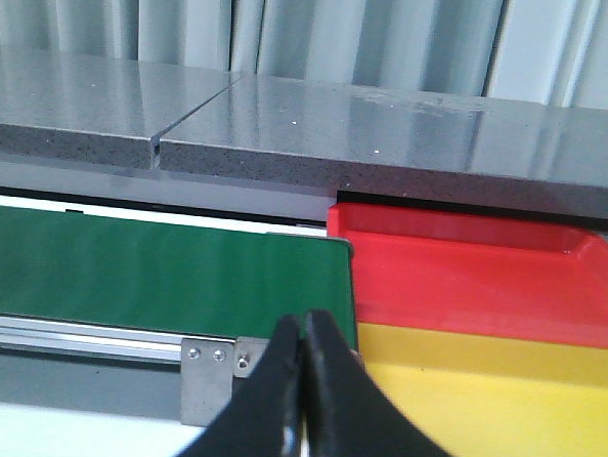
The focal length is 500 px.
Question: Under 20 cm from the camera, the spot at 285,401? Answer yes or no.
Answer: Yes

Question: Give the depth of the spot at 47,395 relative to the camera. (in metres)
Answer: 0.348 m

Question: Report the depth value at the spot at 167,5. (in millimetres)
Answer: 1185 mm

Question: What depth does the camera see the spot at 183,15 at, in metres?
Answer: 1.191 m

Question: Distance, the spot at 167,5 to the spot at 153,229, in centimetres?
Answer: 93.6 cm

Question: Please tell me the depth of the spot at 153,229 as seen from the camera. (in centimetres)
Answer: 43.6 cm

